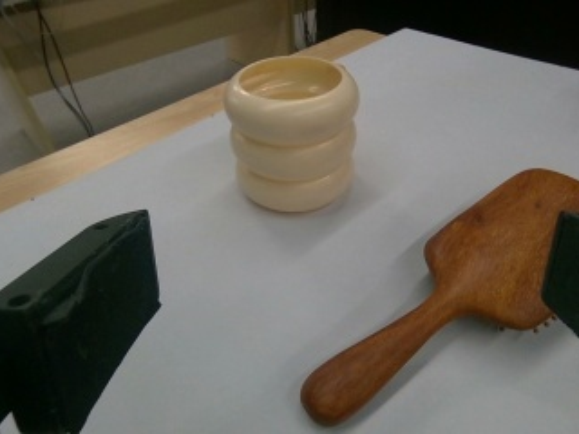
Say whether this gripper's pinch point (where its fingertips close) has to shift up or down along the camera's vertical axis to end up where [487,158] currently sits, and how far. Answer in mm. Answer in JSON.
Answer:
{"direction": "up", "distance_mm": 60}

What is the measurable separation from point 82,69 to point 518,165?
57.27 inches

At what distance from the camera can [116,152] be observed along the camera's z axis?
1.481ft

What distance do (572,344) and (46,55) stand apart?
155.8 centimetres

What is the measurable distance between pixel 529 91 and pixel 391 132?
204mm

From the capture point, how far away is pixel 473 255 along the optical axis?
243 mm

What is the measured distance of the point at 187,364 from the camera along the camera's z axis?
243 mm

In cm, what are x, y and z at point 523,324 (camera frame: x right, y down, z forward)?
(13.2, 6.1, 21.4)

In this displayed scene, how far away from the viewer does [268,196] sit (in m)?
0.321

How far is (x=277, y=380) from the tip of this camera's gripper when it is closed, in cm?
15.6

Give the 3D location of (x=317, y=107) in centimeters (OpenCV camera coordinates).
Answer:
(2.0, -7.6, 27.3)

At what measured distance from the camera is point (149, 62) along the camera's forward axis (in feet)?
7.331

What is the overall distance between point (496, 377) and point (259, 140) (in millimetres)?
218

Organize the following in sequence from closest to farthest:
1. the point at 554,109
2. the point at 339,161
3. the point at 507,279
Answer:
the point at 507,279 < the point at 339,161 < the point at 554,109

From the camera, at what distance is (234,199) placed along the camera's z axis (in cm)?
35.2

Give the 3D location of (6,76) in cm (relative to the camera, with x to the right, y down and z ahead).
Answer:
(-91.6, -45.5, 130.8)

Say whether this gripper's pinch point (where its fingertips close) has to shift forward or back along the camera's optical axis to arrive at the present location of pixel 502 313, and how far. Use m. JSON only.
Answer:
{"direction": "forward", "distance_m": 0.107}

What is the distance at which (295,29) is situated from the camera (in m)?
1.856

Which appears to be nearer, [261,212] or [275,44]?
[261,212]

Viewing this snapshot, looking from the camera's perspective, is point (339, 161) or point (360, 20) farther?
point (360, 20)

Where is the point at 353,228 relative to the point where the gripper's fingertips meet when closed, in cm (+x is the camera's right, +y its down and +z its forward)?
(3.7, 0.8, 20.8)

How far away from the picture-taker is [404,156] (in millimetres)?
388

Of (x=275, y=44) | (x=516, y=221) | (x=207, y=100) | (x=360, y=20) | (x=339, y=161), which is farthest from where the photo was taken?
(x=275, y=44)

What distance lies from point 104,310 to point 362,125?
398mm

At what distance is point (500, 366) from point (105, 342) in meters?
0.233

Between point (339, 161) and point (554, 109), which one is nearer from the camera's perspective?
point (339, 161)

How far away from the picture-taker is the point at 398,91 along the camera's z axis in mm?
487
